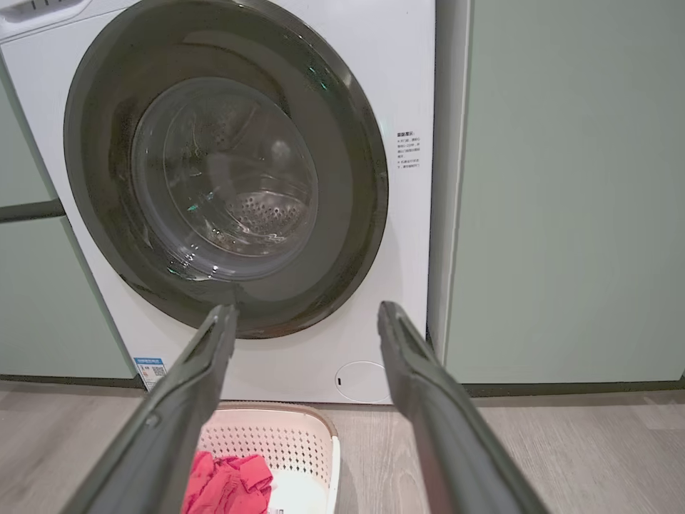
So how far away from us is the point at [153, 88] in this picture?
Approximately 44.0 cm.
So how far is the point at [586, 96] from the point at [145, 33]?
roughly 54.4 cm
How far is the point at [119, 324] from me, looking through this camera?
The point at [119, 324] sits about 64.3 cm away.
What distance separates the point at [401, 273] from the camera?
It's about 55.8 cm away.
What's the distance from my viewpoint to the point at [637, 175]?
About 48.9 cm.
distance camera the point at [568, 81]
Its depth is about 44.0 cm.
